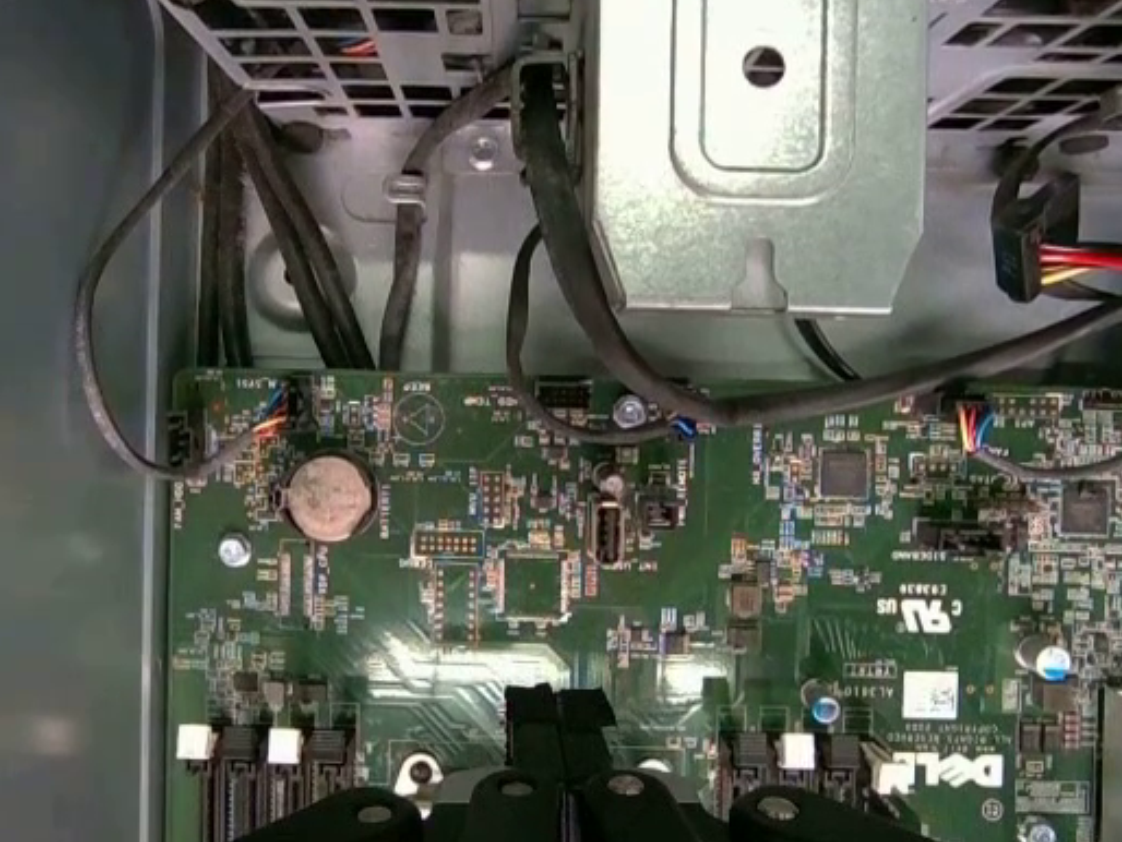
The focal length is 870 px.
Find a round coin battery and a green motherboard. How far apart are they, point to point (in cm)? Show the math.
Round coin battery: pixel (324, 498), depth ≈ 20.2 cm
Green motherboard: pixel (461, 574), depth ≈ 20.8 cm
Offset across the image ≈ 3.7 cm
Depth offset = 20.8 - 20.2 = 0.6 cm
Distance = √(offset across the image² + depth offset²) = √(3.7² + 0.6²) = 3.7 cm
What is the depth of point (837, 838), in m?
0.10
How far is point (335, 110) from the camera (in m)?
0.21
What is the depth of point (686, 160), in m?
0.12
